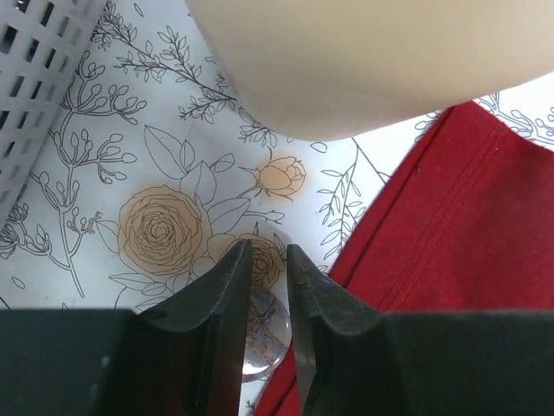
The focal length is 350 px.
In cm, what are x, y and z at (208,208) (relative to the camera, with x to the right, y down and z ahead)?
(-2.9, 0.0, 14.9)

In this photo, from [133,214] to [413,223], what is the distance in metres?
0.118

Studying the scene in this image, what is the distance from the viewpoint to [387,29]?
4.8 cm

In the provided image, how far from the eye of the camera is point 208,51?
0.141m

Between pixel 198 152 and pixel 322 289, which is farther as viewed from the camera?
pixel 198 152

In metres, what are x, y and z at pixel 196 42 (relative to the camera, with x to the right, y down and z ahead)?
(-0.032, -0.066, 0.140)

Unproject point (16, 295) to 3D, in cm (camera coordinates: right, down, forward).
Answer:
(-11.5, 3.9, 15.2)

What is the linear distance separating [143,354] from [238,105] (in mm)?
124

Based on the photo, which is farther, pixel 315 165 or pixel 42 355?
pixel 315 165

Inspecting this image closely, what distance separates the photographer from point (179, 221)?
0.491 ft

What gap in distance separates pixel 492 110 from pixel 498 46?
0.386 feet

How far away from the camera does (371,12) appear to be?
0.152 ft

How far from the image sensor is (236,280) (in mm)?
101

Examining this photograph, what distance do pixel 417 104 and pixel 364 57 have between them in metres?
0.019

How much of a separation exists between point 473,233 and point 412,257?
26 millimetres

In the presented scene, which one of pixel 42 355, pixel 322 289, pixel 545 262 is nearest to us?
pixel 42 355

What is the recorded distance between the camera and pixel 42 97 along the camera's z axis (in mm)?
114

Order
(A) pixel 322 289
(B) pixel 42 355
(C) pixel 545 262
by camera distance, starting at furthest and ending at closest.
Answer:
(C) pixel 545 262, (A) pixel 322 289, (B) pixel 42 355

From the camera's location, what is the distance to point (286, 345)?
0.157 m

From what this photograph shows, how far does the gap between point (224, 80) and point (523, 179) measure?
0.126m

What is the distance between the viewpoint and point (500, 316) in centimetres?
3.5

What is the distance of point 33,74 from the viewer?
0.102 metres

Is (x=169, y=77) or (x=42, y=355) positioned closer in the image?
(x=42, y=355)
